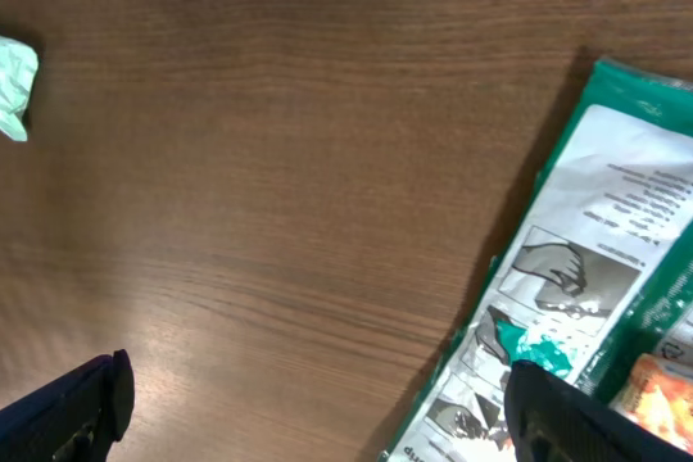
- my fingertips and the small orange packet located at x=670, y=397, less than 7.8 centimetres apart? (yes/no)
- no
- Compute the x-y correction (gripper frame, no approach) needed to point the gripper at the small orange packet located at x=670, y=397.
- right 16.2 centimetres and down 7.5 centimetres
